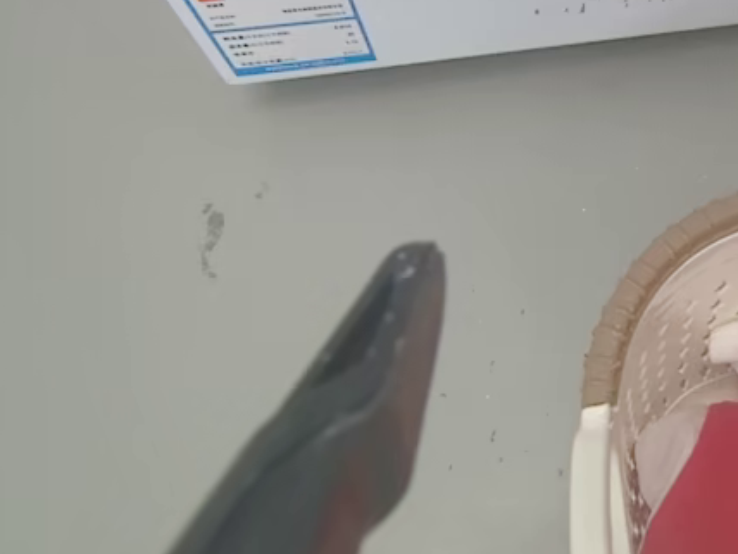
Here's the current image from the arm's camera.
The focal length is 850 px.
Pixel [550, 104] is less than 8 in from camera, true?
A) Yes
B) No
B
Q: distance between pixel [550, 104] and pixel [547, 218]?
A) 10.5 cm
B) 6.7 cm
B
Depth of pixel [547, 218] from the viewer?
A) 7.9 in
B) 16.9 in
B
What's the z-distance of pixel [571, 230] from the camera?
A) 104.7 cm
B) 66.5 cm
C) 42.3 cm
C
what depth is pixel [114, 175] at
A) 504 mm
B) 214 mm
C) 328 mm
A
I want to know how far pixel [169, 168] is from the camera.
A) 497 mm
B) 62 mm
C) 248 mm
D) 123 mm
A
